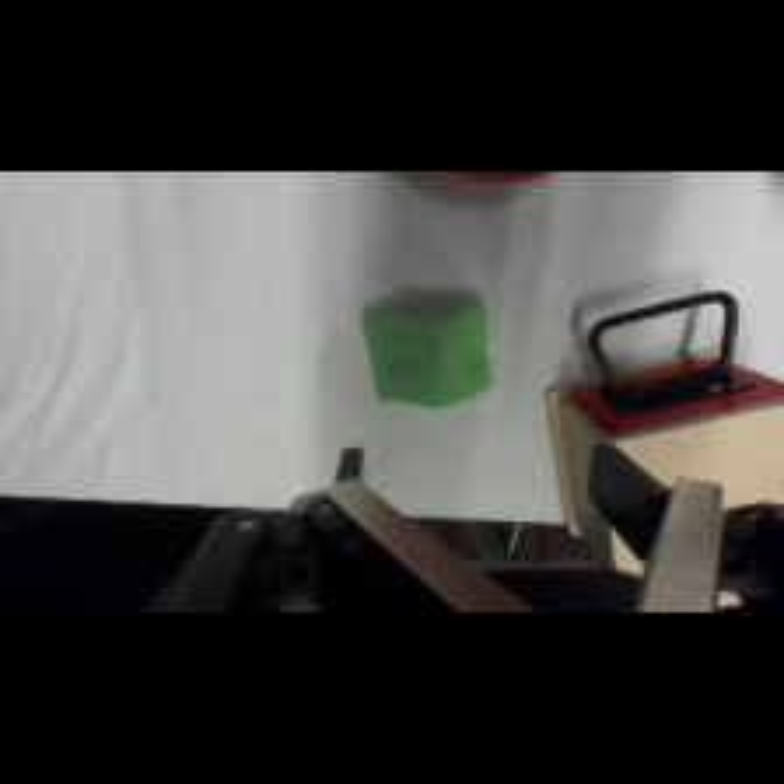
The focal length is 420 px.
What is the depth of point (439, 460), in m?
0.40
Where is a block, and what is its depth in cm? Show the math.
Position in the image: (425, 348)
Edge pixels: (423, 288), (430, 403)
Size in pixels = √((430 − 423)² + (403 − 288)²) = 115 px
Real size ≈ 9.5 cm
Distance = focal length × real size ÷ size in pixels = 420 × 9.5 ÷ 115 = 34.7 cm
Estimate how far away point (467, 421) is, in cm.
38.3
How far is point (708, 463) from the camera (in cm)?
27.4
